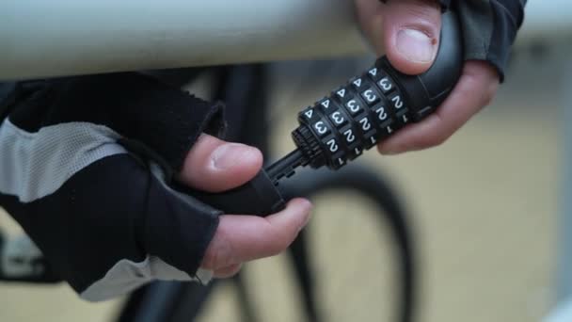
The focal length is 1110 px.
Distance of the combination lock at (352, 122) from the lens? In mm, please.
439

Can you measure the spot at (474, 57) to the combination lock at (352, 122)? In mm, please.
60

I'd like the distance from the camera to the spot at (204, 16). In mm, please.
411

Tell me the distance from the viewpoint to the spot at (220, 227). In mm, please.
416

